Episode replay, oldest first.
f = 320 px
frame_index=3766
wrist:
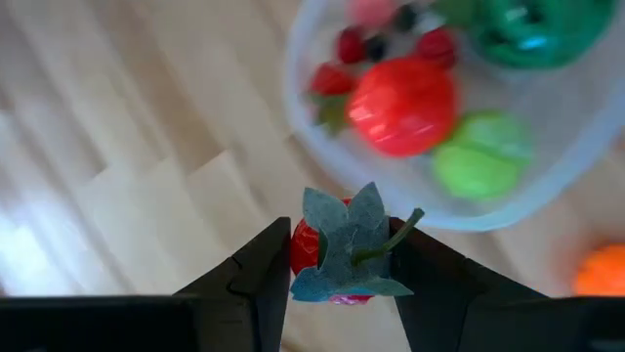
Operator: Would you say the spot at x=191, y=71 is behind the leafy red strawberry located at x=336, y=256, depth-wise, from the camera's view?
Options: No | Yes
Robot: Yes
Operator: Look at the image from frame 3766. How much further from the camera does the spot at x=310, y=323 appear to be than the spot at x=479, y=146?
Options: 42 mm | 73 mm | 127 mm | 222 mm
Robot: 73 mm
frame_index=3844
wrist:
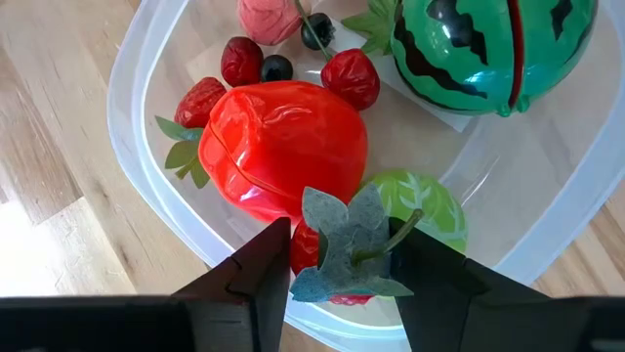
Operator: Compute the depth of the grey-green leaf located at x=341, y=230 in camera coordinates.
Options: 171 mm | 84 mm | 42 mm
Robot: 84 mm
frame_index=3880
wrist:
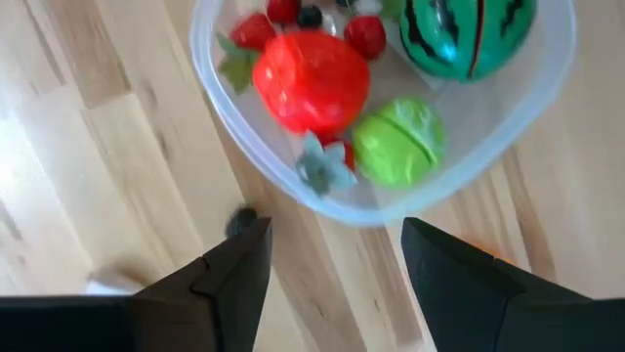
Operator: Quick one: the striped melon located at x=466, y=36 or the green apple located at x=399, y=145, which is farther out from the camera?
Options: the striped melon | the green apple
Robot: the green apple
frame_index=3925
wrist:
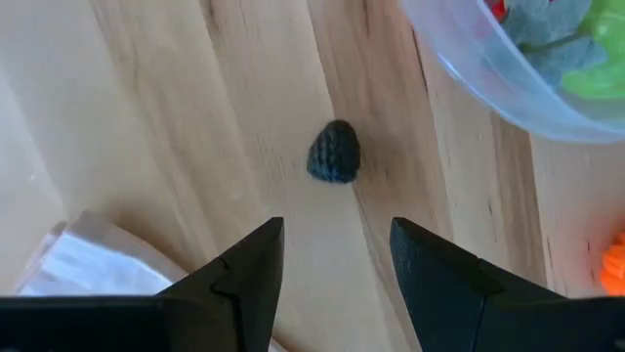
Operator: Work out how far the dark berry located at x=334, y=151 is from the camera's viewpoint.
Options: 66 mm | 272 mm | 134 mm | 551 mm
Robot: 134 mm
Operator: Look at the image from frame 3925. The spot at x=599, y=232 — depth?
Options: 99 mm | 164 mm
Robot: 164 mm
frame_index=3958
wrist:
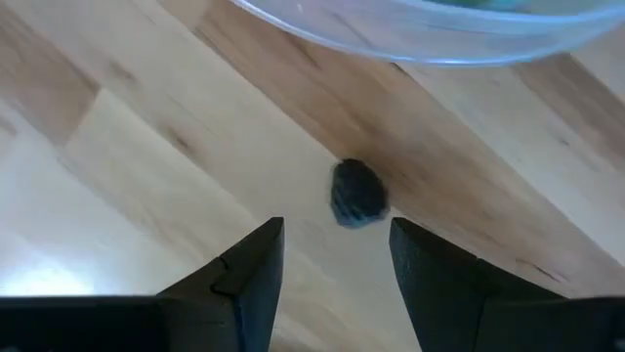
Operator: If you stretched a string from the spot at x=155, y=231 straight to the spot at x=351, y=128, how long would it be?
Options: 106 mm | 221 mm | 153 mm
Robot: 106 mm
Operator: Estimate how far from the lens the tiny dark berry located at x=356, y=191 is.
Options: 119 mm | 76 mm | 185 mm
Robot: 119 mm
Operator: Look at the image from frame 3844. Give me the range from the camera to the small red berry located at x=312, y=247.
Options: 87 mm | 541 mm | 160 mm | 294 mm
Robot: 87 mm
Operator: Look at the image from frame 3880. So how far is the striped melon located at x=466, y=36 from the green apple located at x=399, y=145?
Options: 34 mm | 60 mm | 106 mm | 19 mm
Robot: 60 mm
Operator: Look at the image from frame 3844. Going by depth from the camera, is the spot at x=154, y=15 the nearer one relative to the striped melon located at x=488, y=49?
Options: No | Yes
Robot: No
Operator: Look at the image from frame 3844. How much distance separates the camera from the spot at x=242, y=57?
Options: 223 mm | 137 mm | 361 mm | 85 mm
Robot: 137 mm
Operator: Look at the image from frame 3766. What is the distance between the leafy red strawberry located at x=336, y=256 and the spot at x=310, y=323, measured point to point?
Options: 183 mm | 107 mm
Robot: 183 mm
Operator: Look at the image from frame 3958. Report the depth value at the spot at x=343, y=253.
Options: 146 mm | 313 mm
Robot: 146 mm
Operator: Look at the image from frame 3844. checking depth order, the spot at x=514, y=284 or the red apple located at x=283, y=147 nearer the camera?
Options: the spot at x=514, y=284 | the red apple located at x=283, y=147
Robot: the spot at x=514, y=284
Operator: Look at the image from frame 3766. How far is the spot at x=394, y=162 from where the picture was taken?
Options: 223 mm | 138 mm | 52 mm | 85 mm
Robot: 223 mm
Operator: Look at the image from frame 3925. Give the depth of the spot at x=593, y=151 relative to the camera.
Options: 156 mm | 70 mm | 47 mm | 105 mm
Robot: 156 mm
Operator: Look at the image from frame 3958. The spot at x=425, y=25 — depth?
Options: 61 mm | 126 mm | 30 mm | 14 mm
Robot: 126 mm
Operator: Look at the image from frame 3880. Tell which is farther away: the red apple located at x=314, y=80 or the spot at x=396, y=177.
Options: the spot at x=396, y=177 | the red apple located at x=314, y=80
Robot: the spot at x=396, y=177
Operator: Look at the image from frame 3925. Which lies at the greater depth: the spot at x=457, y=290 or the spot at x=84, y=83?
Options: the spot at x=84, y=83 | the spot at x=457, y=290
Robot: the spot at x=84, y=83
